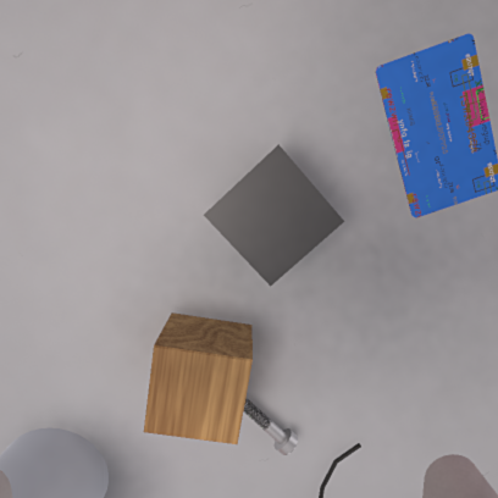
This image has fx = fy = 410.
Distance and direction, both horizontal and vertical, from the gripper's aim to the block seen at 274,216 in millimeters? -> Right by 19 mm and up by 63 mm.
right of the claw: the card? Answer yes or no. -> Yes.
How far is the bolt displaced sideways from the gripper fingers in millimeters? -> Right by 20 mm.
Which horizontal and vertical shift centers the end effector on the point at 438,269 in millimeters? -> Right by 121 mm and up by 27 mm.
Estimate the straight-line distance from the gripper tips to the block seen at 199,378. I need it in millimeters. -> 100 mm.
